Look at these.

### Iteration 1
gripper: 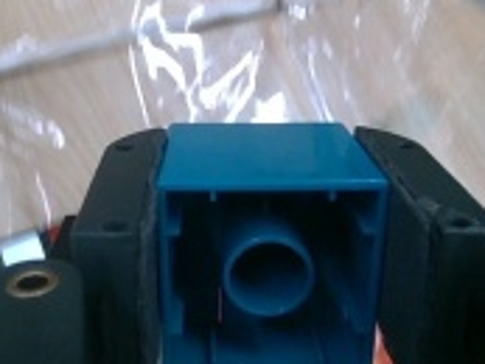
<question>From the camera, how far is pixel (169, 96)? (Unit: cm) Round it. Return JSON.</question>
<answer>{"estimate_cm": 32}</answer>
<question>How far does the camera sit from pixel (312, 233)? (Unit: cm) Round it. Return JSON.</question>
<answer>{"estimate_cm": 9}</answer>
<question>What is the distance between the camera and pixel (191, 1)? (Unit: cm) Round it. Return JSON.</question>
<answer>{"estimate_cm": 34}</answer>
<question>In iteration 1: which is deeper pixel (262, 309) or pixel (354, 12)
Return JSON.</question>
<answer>{"estimate": "pixel (354, 12)"}</answer>

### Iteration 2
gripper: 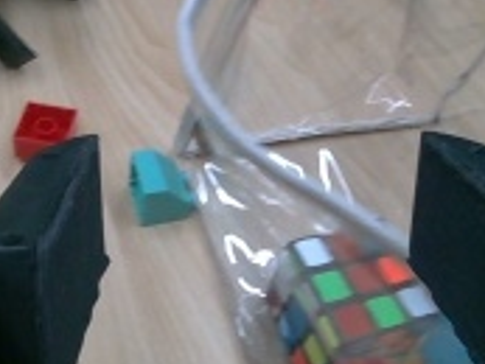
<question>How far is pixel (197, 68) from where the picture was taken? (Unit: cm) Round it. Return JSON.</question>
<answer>{"estimate_cm": 16}</answer>

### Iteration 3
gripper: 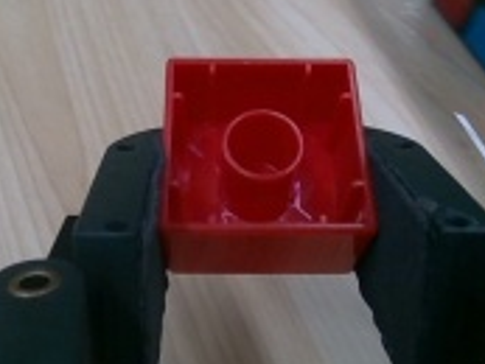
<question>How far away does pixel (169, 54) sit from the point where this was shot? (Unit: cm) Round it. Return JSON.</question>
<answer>{"estimate_cm": 18}</answer>
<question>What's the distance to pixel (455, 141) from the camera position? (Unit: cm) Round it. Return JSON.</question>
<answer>{"estimate_cm": 17}</answer>
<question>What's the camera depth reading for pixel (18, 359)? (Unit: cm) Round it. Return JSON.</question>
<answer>{"estimate_cm": 6}</answer>
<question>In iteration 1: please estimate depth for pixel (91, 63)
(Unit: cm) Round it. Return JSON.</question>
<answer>{"estimate_cm": 32}</answer>
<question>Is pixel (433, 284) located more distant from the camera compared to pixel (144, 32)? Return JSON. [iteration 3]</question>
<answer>{"estimate": false}</answer>
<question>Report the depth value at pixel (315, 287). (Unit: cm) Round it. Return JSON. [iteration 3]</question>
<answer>{"estimate_cm": 15}</answer>
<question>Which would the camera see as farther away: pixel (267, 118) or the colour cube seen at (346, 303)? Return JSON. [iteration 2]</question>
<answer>{"estimate": "pixel (267, 118)"}</answer>
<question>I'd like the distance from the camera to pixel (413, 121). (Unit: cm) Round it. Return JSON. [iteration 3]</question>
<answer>{"estimate_cm": 17}</answer>
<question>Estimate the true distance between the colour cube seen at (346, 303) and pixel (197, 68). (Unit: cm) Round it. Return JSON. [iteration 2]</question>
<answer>{"estimate_cm": 16}</answer>
